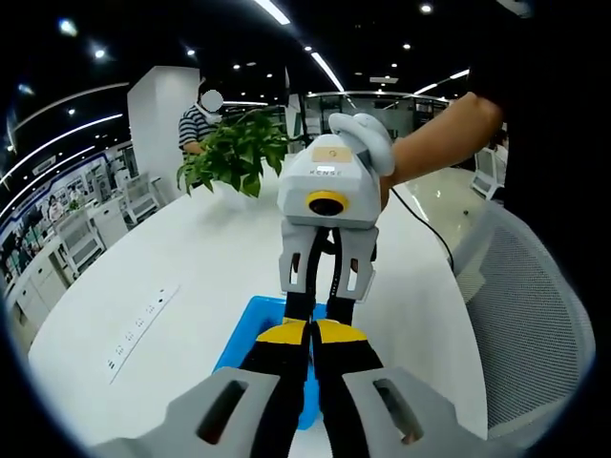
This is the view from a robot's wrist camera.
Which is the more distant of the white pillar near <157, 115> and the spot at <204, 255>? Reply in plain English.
Of the two, the white pillar near <157, 115> and the spot at <204, 255>, the farther is the white pillar near <157, 115>.
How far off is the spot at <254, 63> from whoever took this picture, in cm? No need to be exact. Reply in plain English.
Seen from the camera, the spot at <254, 63> lies at a depth of 307 cm.
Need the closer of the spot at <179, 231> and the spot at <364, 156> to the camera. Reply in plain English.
Of the spot at <179, 231> and the spot at <364, 156>, nearest the camera position is the spot at <364, 156>.
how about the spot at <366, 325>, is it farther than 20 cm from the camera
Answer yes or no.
Yes.
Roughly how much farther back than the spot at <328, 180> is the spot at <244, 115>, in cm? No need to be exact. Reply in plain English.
The spot at <244, 115> sits deeper in the scene than the spot at <328, 180>, by 46 cm.
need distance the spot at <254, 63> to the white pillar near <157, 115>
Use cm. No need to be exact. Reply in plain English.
The estimated distance from the white pillar near <157, 115> to the spot at <254, 63> is 242 cm.
